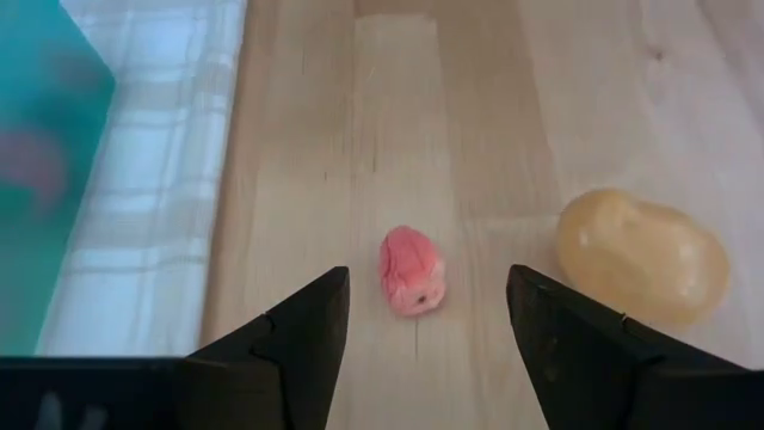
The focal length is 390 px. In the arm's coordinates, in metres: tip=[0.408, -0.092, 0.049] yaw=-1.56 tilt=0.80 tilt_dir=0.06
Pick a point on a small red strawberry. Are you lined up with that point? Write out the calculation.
Small red strawberry: pixel (411, 274)
Spot straight below the gripper: (418, 323)
Gap right in the image ~ -0.002 m
Gap up in the image ~ 0.014 m
Image right, in the arm's axes = (cos(yaw), sin(yaw)) = (cos(-1.56), sin(-1.56)) = (0.011, -1.000)
Image up, in the arm's axes = (-sin(yaw), cos(yaw)) = (1.000, 0.011)
Move = gap right * image right + gap up * image up = -0.002 * (0.011, -1.000) + 0.014 * (1.000, 0.011) = (0.014, 0.002) m
Goal = tip + move = (0.408, -0.092) + (0.014, 0.002) = (0.422, -0.090) m
Length of the move = sqrt(0.014**2 + 0.002**2) = 0.014 m
Lined up (within 0.02 m)? 0.014 < 0.02, so yes
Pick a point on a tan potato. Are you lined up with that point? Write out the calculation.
Tan potato: pixel (641, 253)
Spot straight below the gripper: (418, 323)
Gap right in the image ~ 0.074 m
Gap up in the image ~ 0.015 m
Image right, in the arm's axes = (cos(yaw), sin(yaw)) = (cos(-1.56), sin(-1.56)) = (0.011, -1.000)
Image up, in the arm's axes = (-sin(yaw), cos(yaw)) = (1.000, 0.011)
Move = gap right * image right + gap up * image up = 0.074 * (0.011, -1.000) + 0.015 * (1.000, 0.011) = (0.016, -0.074) m
Goal = tip + move = (0.408, -0.092) + (0.016, -0.074) = (0.424, -0.166) m
Length of the move = sqrt(0.016**2 + (-0.074)**2) = 0.076 m
Lined up (within 0.02 m)? 0.076 >= 0.02, so no
